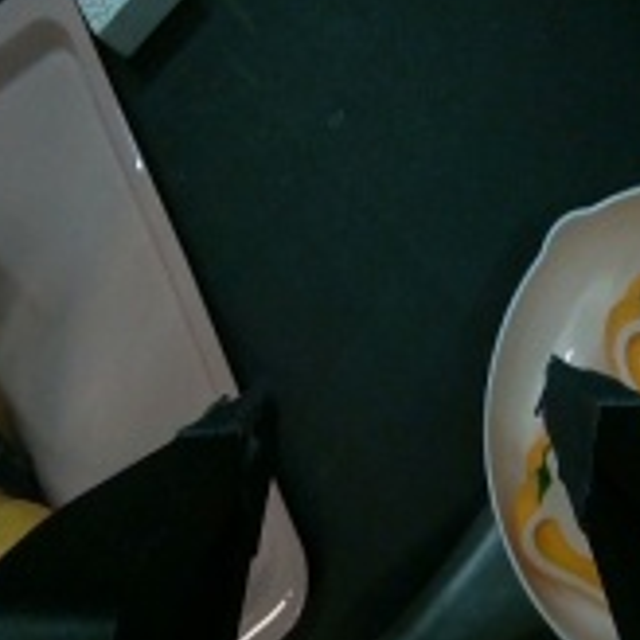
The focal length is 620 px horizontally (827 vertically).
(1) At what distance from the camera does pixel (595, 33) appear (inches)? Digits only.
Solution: 8.3
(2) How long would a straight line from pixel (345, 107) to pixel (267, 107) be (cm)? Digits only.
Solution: 3.2
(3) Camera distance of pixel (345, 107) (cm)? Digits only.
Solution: 23.7
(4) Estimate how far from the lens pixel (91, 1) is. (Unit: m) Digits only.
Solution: 0.243
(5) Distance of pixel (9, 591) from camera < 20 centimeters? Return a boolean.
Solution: true
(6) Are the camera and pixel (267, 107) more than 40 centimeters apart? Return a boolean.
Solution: false
